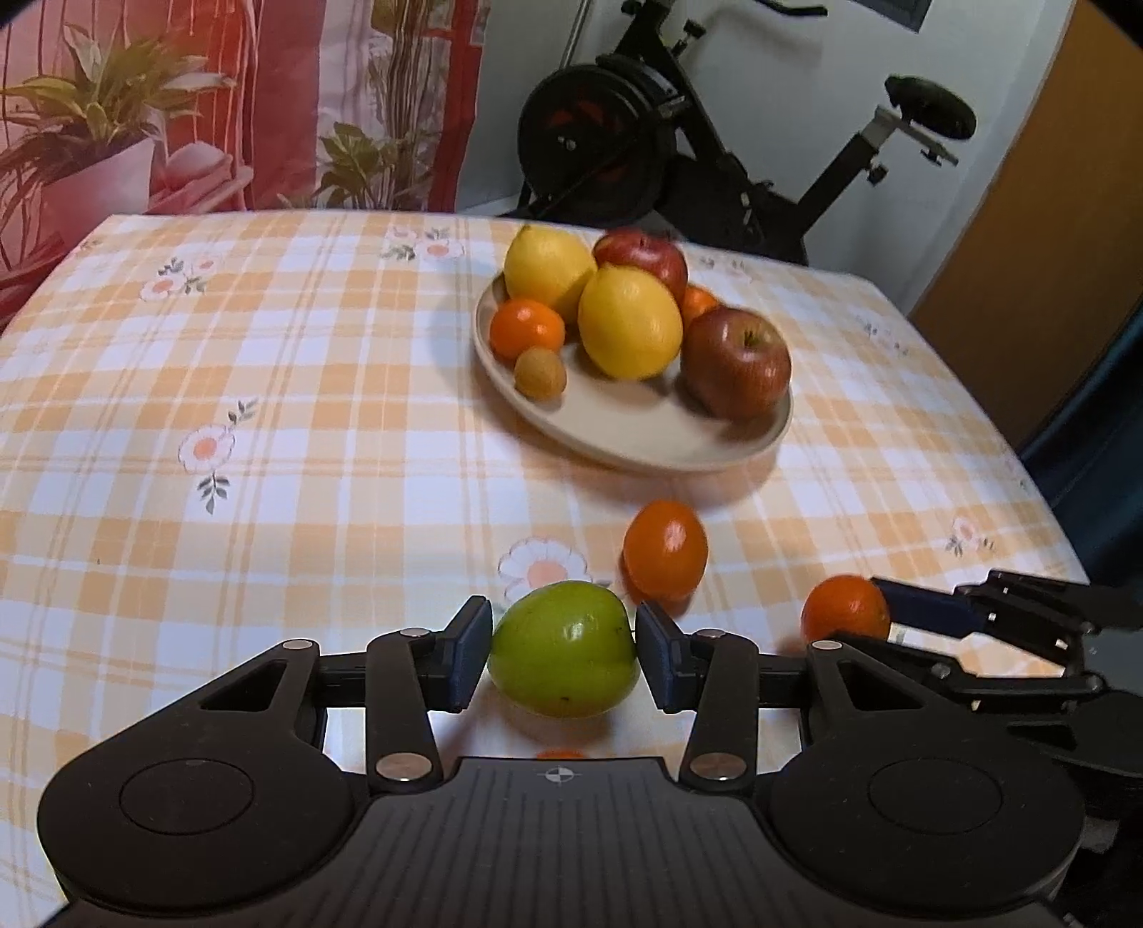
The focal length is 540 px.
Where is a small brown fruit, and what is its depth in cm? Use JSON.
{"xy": [541, 373], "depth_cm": 26.6}
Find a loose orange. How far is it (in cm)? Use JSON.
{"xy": [665, 550], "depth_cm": 21.1}
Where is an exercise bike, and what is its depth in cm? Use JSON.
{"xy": [679, 158], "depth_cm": 109.4}
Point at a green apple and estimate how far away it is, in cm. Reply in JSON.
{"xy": [565, 648], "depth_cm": 14.1}
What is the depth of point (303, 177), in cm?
60.0
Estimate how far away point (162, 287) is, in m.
0.284
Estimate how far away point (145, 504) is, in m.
0.194
